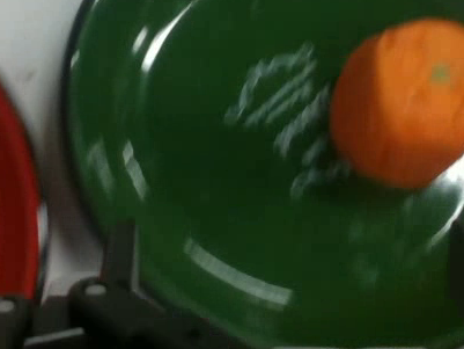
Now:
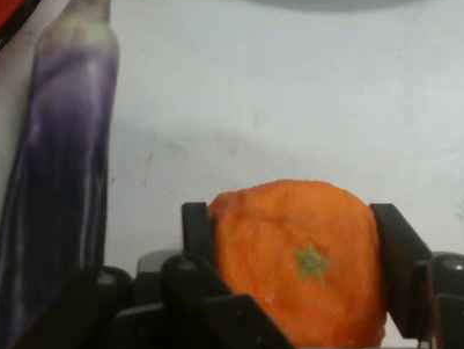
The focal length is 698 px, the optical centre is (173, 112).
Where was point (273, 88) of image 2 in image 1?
out of view
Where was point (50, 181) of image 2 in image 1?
out of view
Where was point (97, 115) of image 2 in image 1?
out of view
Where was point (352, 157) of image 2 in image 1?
out of view
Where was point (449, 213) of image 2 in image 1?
out of view
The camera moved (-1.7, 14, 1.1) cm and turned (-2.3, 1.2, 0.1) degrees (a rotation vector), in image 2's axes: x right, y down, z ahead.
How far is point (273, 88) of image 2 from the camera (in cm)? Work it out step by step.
In image 1: out of view, so can't triangulate
Estimated depth: about 26.1 cm
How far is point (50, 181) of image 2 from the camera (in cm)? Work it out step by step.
In image 1: out of view, so can't triangulate
Estimated depth: about 21.7 cm
